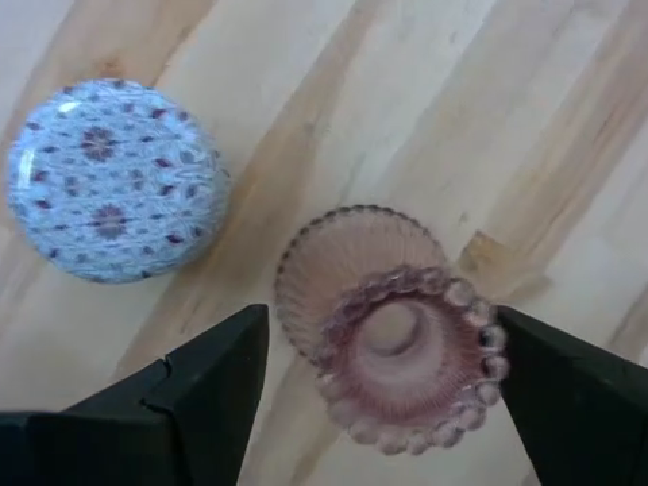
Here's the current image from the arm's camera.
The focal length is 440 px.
- the round lavender patterned tin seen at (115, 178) vertical offset from gripper line, end-effector frame: Up 0.031 metres
- fingertips to the round lavender patterned tin along approach axis: 0.030 metres
- L/R of the round lavender patterned tin w.r.t. gripper: Left
